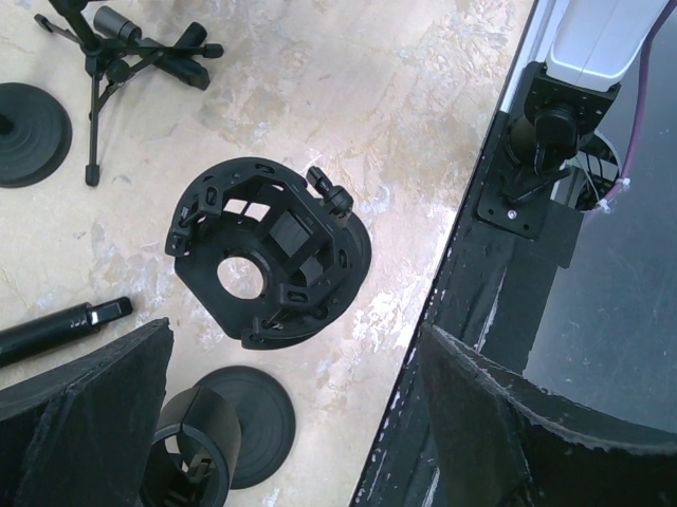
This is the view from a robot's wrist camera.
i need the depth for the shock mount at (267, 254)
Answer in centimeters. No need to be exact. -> About 27 centimeters.
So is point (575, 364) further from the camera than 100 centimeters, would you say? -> No.
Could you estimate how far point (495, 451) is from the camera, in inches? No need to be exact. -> About 3 inches.
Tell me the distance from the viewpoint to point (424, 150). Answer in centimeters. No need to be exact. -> About 50 centimeters.
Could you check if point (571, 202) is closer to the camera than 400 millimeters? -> No.
